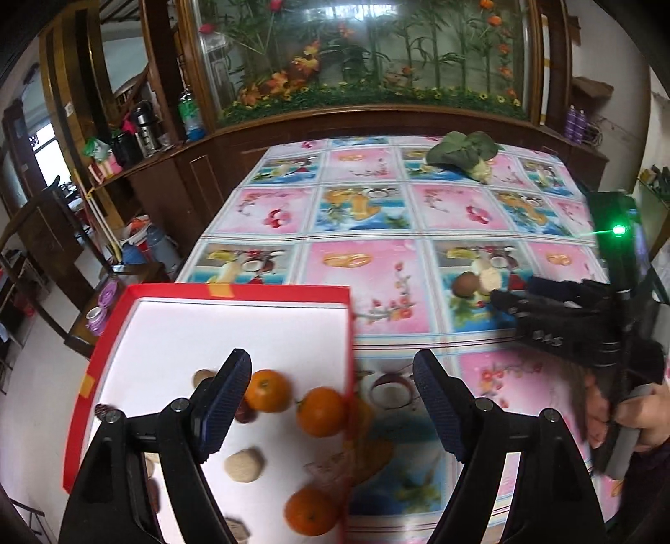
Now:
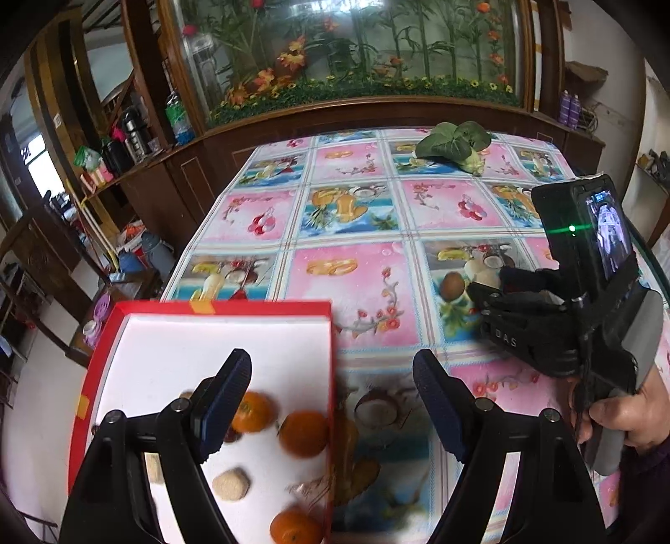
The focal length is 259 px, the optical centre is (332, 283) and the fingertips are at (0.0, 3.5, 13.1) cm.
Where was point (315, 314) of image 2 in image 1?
[332, 300]
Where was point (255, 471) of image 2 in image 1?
[270, 451]
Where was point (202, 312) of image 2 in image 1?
[219, 295]
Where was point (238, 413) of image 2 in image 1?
[256, 391]
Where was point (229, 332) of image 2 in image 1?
[246, 315]
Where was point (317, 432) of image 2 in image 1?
[334, 411]
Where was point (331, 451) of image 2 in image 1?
[349, 429]
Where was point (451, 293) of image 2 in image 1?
[464, 288]
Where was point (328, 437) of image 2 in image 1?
[345, 415]
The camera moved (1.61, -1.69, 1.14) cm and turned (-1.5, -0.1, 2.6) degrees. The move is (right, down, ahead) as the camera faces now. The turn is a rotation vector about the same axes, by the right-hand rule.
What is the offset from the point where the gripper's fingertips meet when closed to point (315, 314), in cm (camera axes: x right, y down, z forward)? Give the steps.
Match in image 1: (332, 300)
Lens distortion: small
Corrected for the turn = (332, 300) rotated by (1.5, 0.1, -2.6) degrees = (333, 293)
Parallax in y = 293 − 314 = -21 px
Pixels from centre = 293 − 283 = 10 px
Depth = (focal length × move down − pixels from centre × move ahead) ÷ parallax = (259 × (-1.69) − 10 × 1.14) ÷ (-21) = (-437.71 − 11.4) ÷ (-21) = -449.11 ÷ (-21) = 21.4 cm
Right of the camera = (x − centre x) × depth ÷ focal length = (315 − 332) × 21.4 ÷ 259 = -1.4 cm
Down from the camera = (y − centre y) × depth ÷ focal length = (314 − 283) × 21.4 ÷ 259 = 2.6 cm
From the fingertips = (right, down, depth) − fingertips = (-1.4, 2.6, 21.4) − (0.0, 3.5, 13.1) = (-1.4, -0.9, 8.3) cm
Between the fingers? no
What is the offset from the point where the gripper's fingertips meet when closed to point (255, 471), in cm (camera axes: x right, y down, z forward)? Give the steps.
Match in image 1: (270, 451)
Lens distortion: too large to triangulate
Depth ≈ 14.2 cm
Right of the camera ≈ -5.5 cm
Down from the camera ≈ 13.4 cm
From the fingertips = (right, down, depth) − fingertips = (-5.5, 13.4, 14.2) − (0.0, 3.5, 13.1) = (-5.5, 9.9, 1.1) cm
Between the fingers? no
